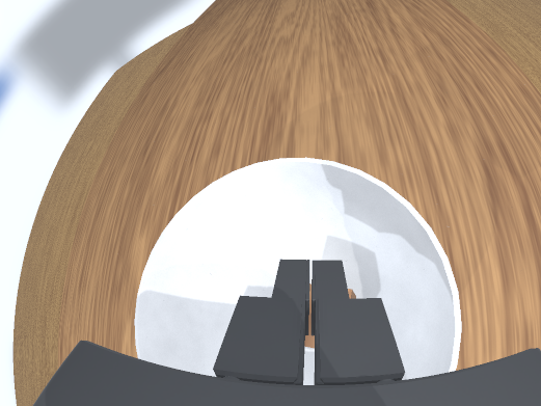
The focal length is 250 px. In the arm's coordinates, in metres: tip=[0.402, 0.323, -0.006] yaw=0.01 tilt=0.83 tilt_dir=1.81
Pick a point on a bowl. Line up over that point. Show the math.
Bowl: pixel (295, 223)
Spot straight below the gripper: (323, 287)
Gap right in the picture ≈ -0.024 m
Gap up in the picture ≈ 0.048 m
Picture right, in the arm's axes = (cos(yaw), sin(yaw)) = (cos(0.01), sin(0.01)) = (1.000, 0.010)
Picture up, in the arm's axes = (-sin(yaw), cos(yaw)) = (-0.010, 1.000)
Move = gap right × picture right + gap up × picture up = -0.024 × (1.000, 0.010) + 0.048 × (-0.010, 1.000) = (-0.024, 0.048) m
New position = tip + move = (0.402, 0.323) + (-0.024, 0.048) = (0.378, 0.371) m
Length of the move = √((-0.024)² + 0.048²) = 0.054 m
Lined up before the move (within 0.02 m)? 0.054 ≥ 0.02, so no
